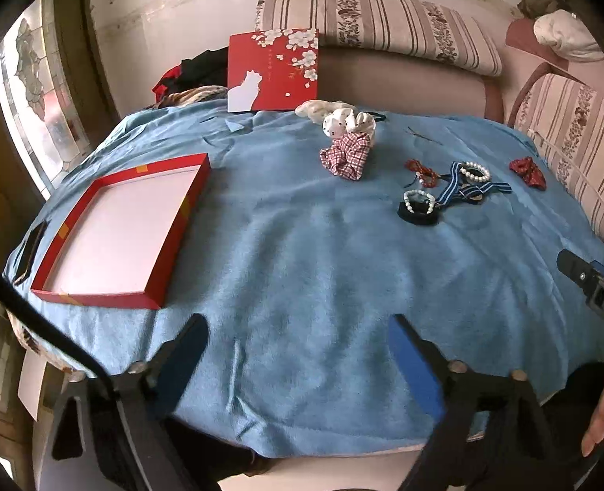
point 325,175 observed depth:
13in
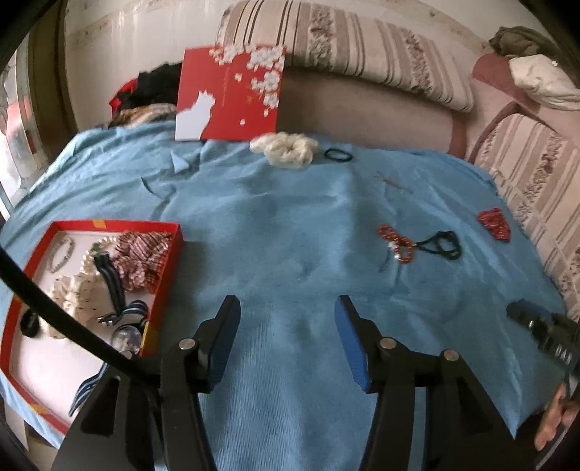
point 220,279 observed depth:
9in
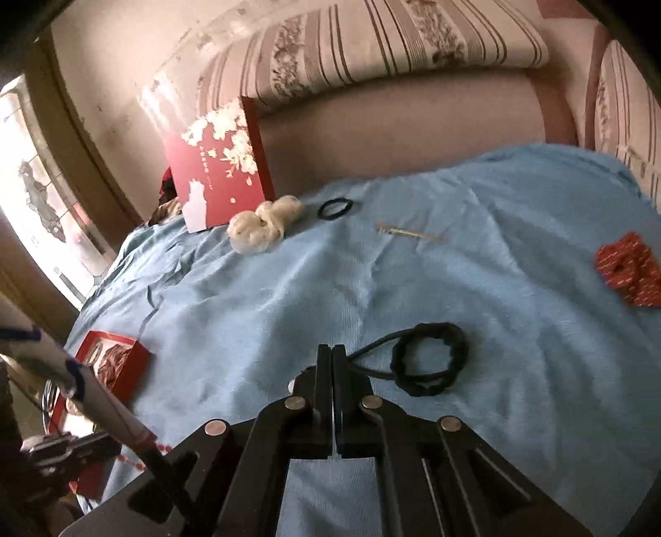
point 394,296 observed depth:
9in
